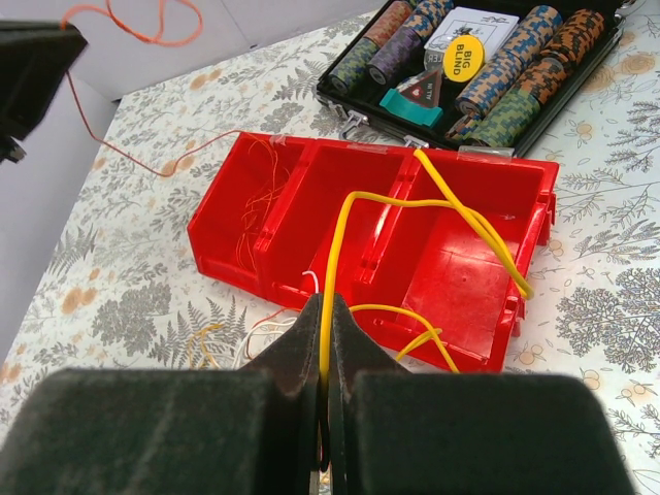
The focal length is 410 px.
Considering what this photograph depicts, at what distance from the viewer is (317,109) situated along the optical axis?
58.6 cm

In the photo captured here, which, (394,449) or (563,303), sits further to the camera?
(563,303)

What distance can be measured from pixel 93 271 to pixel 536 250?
64.7 centimetres

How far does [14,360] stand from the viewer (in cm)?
65.1

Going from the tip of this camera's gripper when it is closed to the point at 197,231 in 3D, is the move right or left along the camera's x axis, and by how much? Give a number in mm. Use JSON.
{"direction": "left", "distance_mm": 155}

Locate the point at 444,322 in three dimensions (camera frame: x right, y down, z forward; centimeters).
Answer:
(10.6, 6.5, 37.5)

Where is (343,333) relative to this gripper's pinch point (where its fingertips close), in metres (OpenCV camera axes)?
(0.005, 0.001, -0.047)

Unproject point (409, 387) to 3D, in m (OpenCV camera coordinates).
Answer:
(0.007, 0.011, 0.033)

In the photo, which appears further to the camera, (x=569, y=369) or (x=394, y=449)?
(x=569, y=369)

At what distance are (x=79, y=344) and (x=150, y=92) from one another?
53.4 centimetres

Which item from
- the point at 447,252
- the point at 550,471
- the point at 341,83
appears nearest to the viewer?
the point at 550,471

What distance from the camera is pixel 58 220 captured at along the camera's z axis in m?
0.805

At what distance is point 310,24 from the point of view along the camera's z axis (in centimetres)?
68.0

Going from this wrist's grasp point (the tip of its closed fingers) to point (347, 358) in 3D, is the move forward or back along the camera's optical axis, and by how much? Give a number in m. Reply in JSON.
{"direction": "back", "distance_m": 0.063}

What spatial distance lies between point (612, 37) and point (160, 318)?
1.984 ft

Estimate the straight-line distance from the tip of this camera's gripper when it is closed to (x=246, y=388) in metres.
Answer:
0.116

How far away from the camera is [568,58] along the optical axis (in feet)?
1.292

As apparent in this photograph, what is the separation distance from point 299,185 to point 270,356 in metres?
0.345

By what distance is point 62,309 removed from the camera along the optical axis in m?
0.651

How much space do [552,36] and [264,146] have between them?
333 mm

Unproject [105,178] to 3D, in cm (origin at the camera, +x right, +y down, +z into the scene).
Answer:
(-42.9, -14.0, 76.7)

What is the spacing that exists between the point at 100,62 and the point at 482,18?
0.745m

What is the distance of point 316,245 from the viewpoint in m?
0.464

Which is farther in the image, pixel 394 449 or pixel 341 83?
pixel 341 83

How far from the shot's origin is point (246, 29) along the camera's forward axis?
70.8cm

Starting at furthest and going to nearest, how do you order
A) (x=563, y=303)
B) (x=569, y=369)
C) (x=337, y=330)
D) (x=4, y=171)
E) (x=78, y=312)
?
(x=4, y=171) → (x=78, y=312) → (x=563, y=303) → (x=569, y=369) → (x=337, y=330)

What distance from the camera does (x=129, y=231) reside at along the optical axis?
0.661 m
